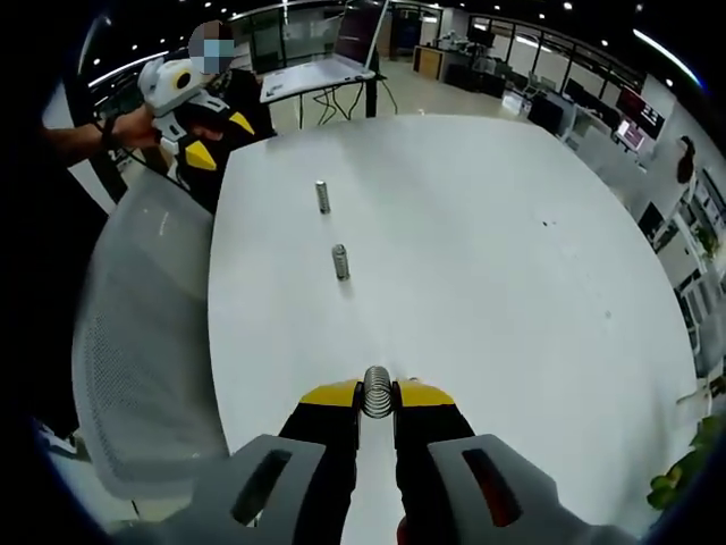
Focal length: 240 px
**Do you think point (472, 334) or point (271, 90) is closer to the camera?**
point (472, 334)

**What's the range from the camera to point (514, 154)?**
50.9 cm

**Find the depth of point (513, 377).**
23.5 cm

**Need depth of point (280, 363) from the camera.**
24.4 cm

